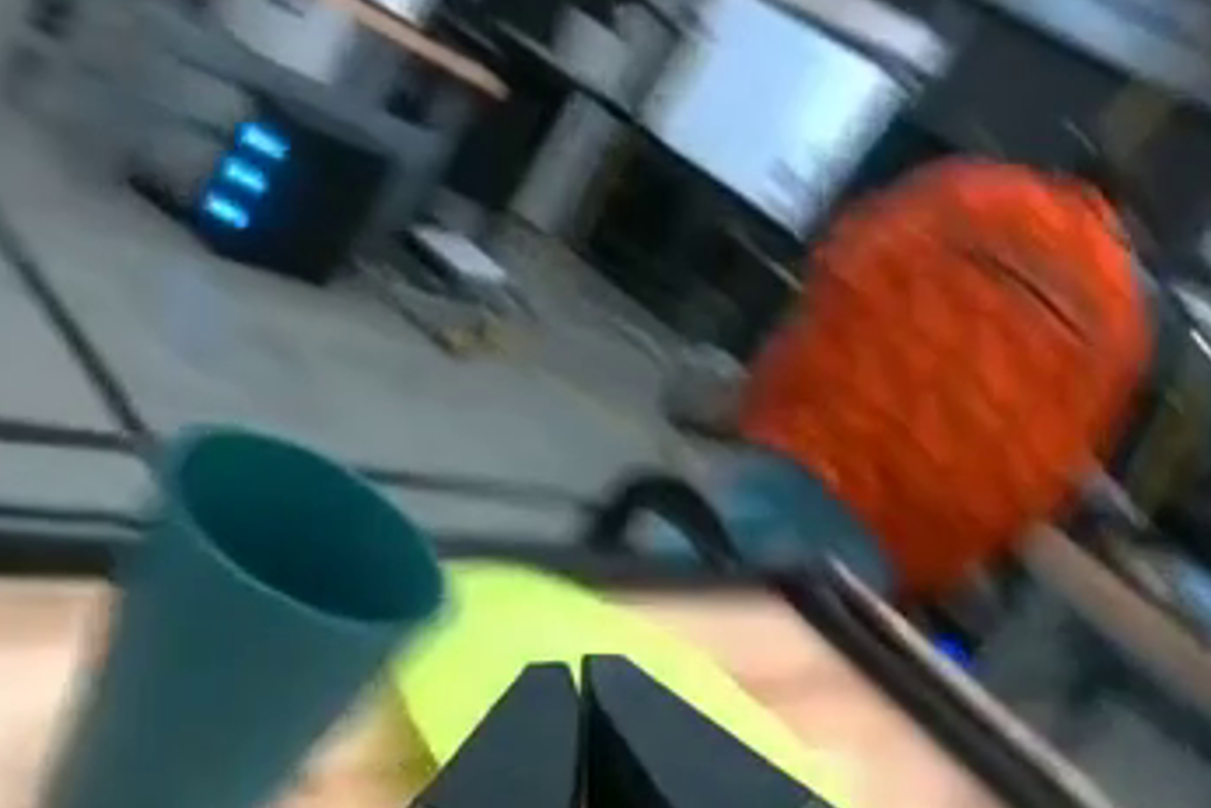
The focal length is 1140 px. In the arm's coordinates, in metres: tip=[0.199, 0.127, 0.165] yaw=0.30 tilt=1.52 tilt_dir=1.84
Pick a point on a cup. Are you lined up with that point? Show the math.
Cup: pixel (232, 673)
Where the gripper would land if lowered straight down: below the image
Offset right in the image ≈ -0.013 m
Offset up in the image ≈ 0.126 m
Image right, in the arm's axes = (cos(yaw), sin(yaw)) = (cos(0.30), sin(0.30)) = (0.955, 0.296)
Image up, in the arm's axes = (-sin(yaw), cos(yaw)) = (-0.296, 0.955)
Move = offset right · image right + offset up · image up = -0.013 · (0.955, 0.296) + 0.126 · (-0.296, 0.955) = (-0.050, 0.116) m
New position = tip + move = (0.199, 0.127) + (-0.050, 0.116) = (0.149, 0.243) m
Distance to move = √((-0.050)² + 0.116²) = 0.126 m
Lined up (within 0.02 m)? 0.126 ≥ 0.02, so no
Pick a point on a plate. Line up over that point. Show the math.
Plate: pixel (460, 676)
Where the gripper would land if lowered straight down: below the image
Offset right in the image ≈ 0.084 m
Offset up in the image ≈ 0.293 m
Image right, in the arm's axes = (cos(yaw), sin(yaw)) = (cos(0.30), sin(0.30)) = (0.955, 0.296)
Image up, in the arm's axes = (-sin(yaw), cos(yaw)) = (-0.296, 0.955)
Move = offset right · image right + offset up · image up = 0.084 · (0.955, 0.296) + 0.293 · (-0.296, 0.955) = (-0.007, 0.305) m
New position = tip + move = (0.199, 0.127) + (-0.007, 0.305) = (0.192, 0.432) m
Distance to move = √((-0.007)² + 0.305²) = 0.305 m
Lined up to begin with (within 0.02 m)? 0.305 ≥ 0.02, so no
